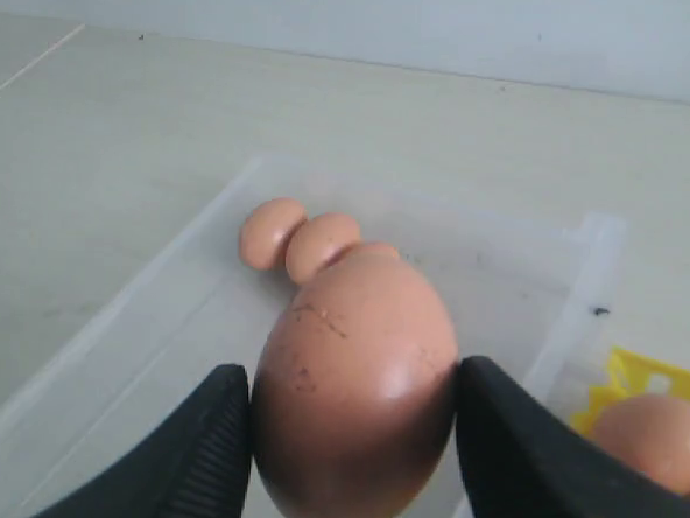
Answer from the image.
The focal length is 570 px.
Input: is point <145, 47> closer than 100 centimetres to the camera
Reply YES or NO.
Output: YES
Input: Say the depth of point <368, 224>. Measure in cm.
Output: ~42.8 centimetres
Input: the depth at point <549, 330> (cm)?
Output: ~34.3 centimetres
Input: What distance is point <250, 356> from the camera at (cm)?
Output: ~37.6 centimetres
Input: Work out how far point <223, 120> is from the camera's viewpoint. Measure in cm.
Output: ~56.2 centimetres
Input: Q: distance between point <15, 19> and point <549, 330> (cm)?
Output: ~88.7 centimetres
